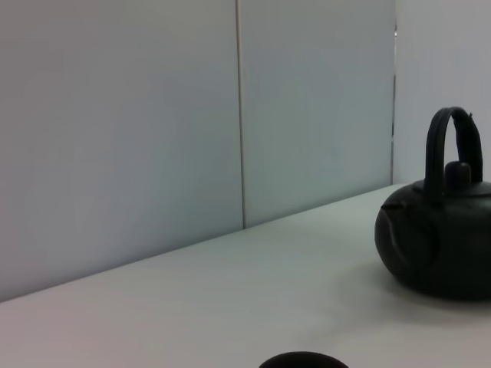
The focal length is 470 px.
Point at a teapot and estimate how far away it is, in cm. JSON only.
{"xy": [436, 245], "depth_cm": 35.6}
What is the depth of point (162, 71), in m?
0.51
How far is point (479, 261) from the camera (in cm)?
35.1
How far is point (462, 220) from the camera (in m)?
0.35
